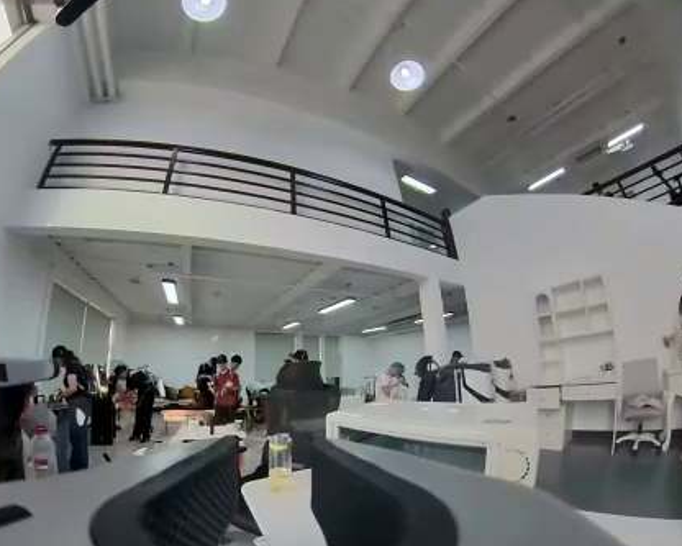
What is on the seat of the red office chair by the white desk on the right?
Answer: The chair is grey, not red.
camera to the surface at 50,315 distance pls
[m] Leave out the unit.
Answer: 1.87
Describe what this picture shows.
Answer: It shows a wide-angle view of a large white room with a railed upper level, several people standing around in the background, and a white microwave-like appliance and a small bottle of yellowish liquid nearer the camera.
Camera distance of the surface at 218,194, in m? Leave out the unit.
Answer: 2.67
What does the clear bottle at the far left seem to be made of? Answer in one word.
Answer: Plastic
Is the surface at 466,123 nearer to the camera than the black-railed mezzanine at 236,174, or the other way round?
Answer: black-railed mezzanine at 236,174
